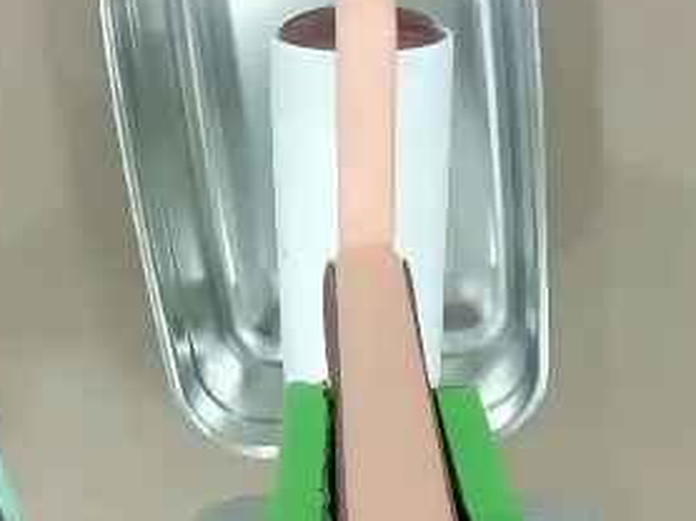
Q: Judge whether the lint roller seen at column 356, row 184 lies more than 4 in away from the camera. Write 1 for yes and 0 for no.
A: 1
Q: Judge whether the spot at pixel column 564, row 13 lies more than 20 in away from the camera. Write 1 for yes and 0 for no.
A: 0
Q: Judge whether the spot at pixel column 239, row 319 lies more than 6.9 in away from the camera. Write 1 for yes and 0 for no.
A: 1
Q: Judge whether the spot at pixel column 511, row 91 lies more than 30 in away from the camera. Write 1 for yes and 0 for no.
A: 0
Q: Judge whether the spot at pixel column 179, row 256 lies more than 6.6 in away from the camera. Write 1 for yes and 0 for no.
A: 1
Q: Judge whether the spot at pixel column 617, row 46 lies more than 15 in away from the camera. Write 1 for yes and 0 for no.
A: 0
